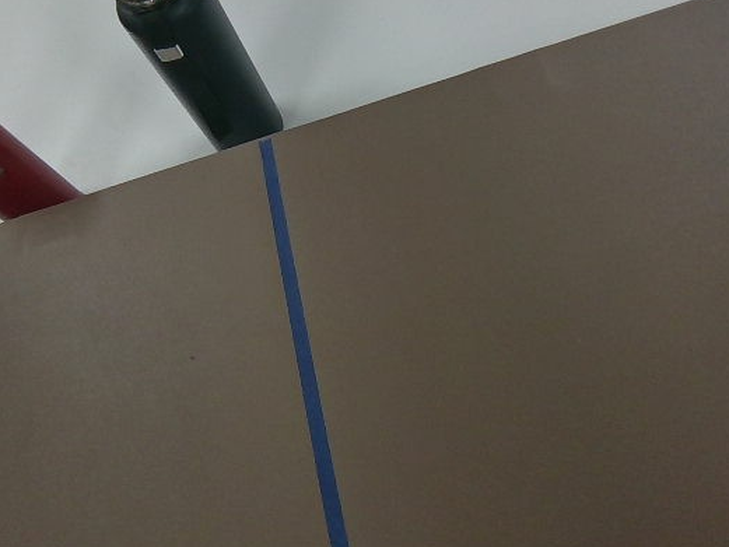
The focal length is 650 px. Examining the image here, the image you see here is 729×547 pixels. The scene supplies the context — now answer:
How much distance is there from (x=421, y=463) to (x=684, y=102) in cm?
27.7

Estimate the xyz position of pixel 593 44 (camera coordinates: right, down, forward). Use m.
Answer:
(0.156, -0.157, 0.441)

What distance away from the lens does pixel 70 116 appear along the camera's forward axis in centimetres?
66.3

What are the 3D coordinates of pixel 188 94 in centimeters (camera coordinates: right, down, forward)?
(-14.1, -14.3, 51.4)

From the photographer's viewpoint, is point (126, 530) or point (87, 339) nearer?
point (126, 530)

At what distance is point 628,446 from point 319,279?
0.660ft

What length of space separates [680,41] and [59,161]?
0.558m

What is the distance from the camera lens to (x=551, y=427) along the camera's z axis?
1.160 feet

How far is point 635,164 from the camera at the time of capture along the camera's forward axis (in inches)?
15.77

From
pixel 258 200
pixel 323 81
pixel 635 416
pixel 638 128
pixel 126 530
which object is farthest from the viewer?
pixel 323 81

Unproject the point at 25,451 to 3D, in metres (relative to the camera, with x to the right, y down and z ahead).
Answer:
(-0.215, 0.113, 0.413)

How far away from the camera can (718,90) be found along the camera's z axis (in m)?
0.408

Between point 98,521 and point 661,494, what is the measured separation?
31.2 centimetres

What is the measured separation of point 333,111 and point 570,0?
23.8 cm

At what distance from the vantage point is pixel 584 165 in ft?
1.338

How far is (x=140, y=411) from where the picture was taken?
0.406 m

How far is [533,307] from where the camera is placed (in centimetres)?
38.1

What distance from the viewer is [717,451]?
0.333 m

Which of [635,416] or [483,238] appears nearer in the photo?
[635,416]

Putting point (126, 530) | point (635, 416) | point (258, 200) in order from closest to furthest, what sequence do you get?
point (635, 416), point (126, 530), point (258, 200)

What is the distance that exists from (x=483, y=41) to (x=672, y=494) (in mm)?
418

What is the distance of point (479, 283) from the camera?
1.289ft

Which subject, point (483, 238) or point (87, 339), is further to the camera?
point (87, 339)
